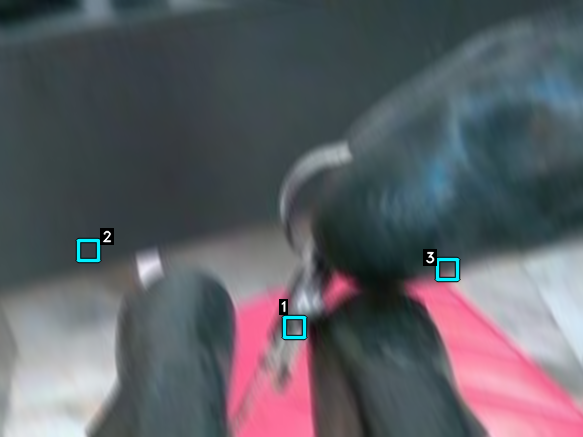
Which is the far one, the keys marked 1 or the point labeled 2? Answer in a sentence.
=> The point labeled 2 is deeper.
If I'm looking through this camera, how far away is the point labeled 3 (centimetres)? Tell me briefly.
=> Roughly 10.0 cm from the viewpoint.
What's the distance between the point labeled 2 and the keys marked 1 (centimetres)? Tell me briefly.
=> Approximately 84.9 cm.
